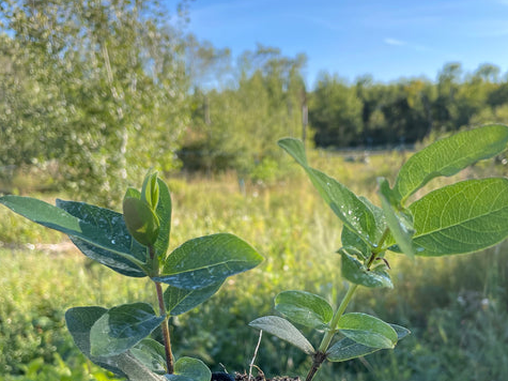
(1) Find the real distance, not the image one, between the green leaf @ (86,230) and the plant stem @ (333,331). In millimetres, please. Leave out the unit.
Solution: 129
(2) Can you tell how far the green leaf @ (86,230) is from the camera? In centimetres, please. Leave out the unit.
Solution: 30.7
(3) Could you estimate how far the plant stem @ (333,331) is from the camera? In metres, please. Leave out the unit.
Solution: 0.330
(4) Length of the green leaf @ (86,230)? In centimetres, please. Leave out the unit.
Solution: 7.3
